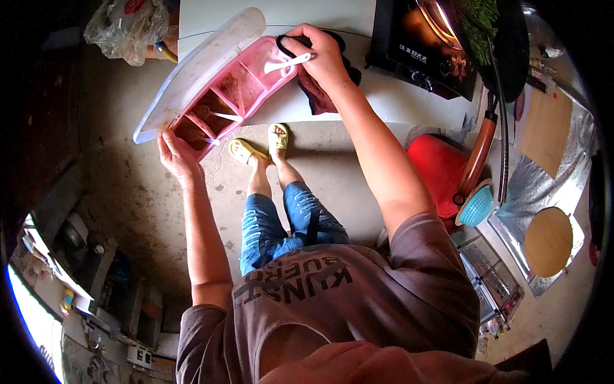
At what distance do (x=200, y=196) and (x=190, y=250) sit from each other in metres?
0.11

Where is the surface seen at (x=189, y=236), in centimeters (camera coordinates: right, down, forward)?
(-21.0, 6.6, 31.8)

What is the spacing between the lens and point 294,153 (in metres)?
1.18

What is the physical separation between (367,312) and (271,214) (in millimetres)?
600

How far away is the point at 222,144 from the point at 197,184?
82.6 centimetres

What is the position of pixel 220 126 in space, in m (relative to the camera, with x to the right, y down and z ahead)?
(-0.148, -0.134, 0.318)

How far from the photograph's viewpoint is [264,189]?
34.94 inches

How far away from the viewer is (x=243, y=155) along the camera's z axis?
40.78 inches

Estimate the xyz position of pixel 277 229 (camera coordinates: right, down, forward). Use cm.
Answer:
(-9.2, 10.5, 70.1)

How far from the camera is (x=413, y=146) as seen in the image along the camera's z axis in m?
1.28

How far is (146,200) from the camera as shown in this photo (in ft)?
3.53

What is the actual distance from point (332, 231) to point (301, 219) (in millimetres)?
127

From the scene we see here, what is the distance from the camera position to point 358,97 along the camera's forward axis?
249 millimetres

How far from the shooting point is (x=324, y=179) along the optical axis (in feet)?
4.50

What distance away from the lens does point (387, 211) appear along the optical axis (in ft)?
0.96

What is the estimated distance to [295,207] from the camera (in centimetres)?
72.0
